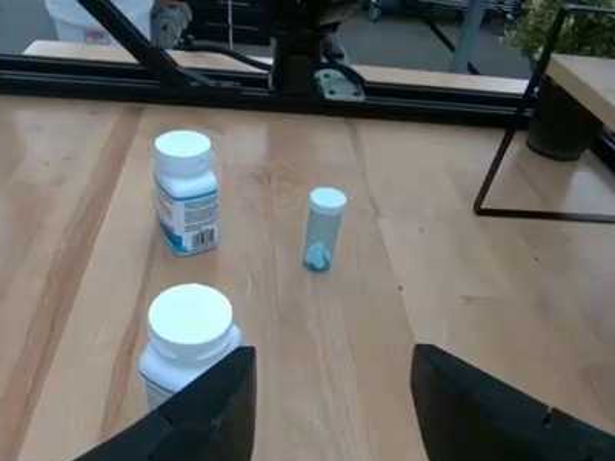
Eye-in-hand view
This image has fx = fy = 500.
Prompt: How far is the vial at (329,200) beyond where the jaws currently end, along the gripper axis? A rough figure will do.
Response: The vial at (329,200) is 10 in ahead.

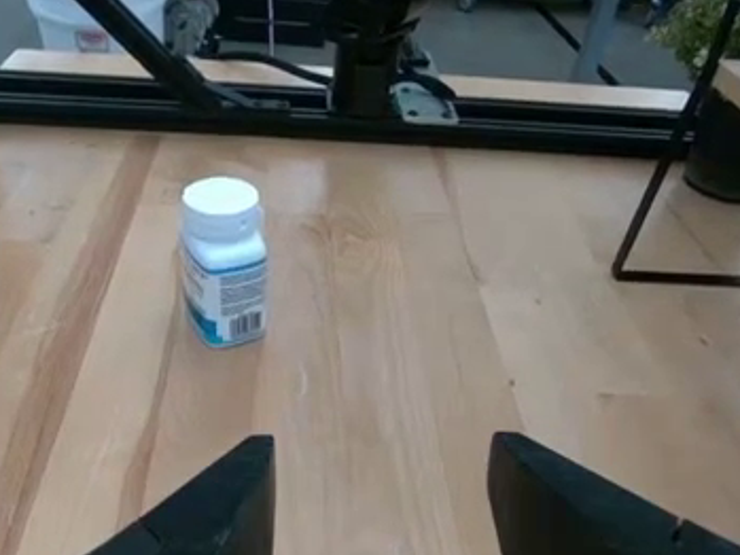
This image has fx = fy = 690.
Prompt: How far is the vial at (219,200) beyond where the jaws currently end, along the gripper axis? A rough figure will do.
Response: The vial at (219,200) is 10 in ahead.

